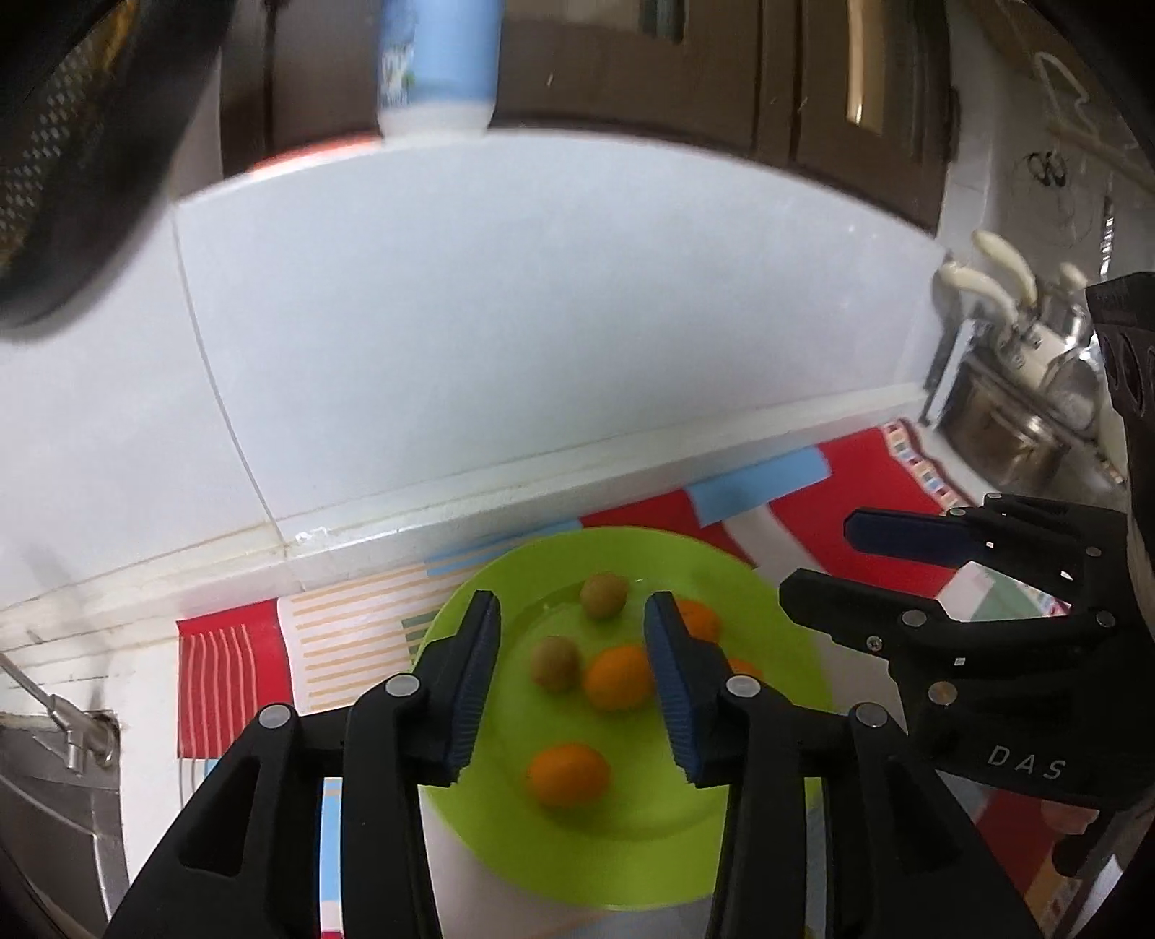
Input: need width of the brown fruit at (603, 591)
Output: 0.027 metres
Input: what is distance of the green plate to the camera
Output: 0.147 metres
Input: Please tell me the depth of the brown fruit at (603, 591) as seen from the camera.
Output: 0.241 metres
